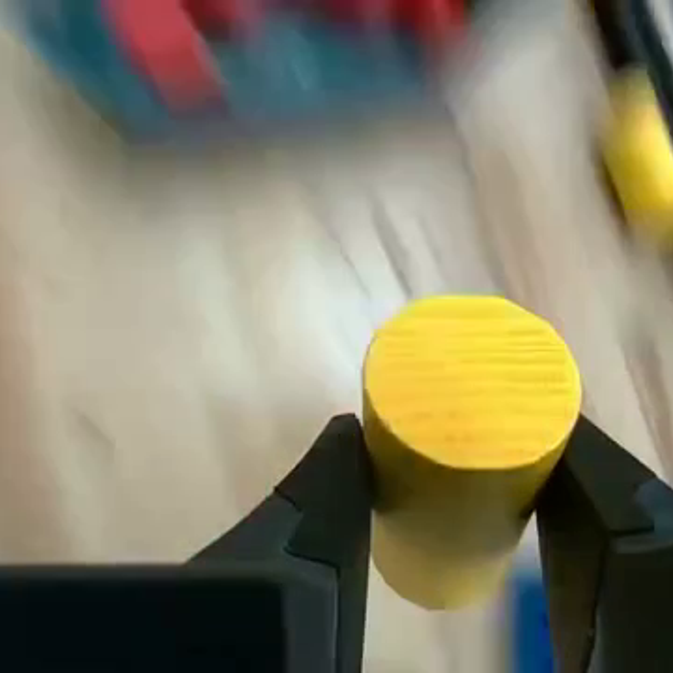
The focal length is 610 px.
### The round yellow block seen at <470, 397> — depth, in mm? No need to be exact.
81 millimetres.

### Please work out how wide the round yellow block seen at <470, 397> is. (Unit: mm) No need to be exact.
26 millimetres.

